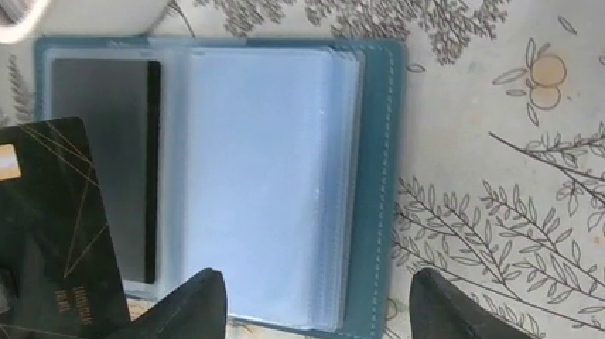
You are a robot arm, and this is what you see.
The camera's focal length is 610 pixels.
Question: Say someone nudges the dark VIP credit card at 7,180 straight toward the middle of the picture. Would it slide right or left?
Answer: right

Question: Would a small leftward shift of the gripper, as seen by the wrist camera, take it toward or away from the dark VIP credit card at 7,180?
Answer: toward

